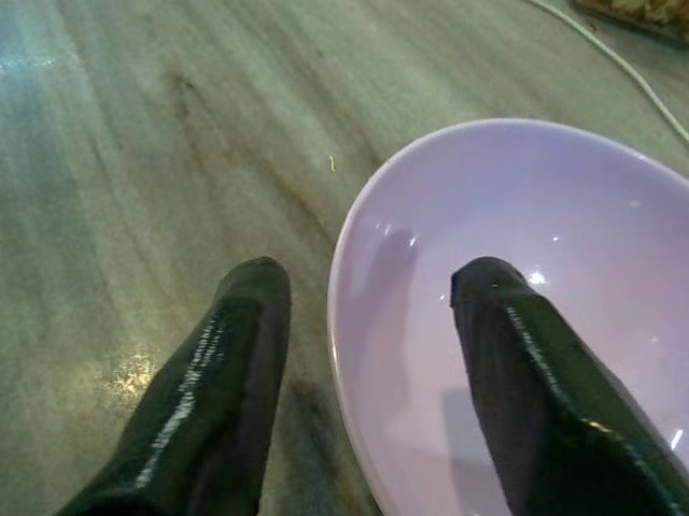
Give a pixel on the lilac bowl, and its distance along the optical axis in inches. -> <431, 237>, 5.8 in
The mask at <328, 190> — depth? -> No mask in view
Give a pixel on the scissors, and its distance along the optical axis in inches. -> No scissors in view
